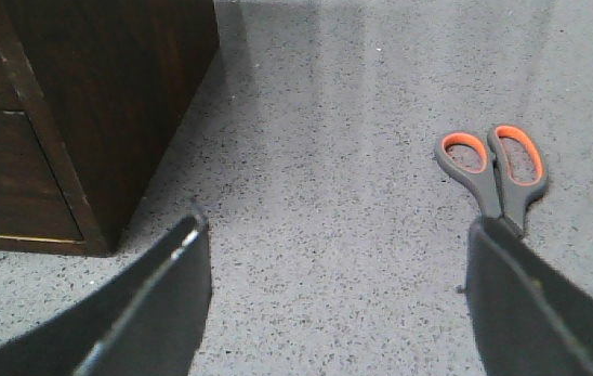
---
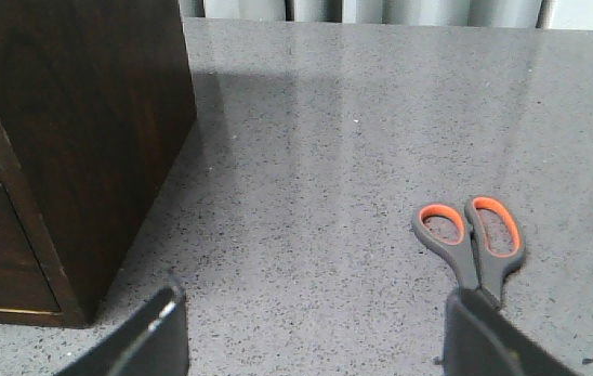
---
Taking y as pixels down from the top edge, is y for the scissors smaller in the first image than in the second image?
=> yes
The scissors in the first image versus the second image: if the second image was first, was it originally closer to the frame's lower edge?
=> yes
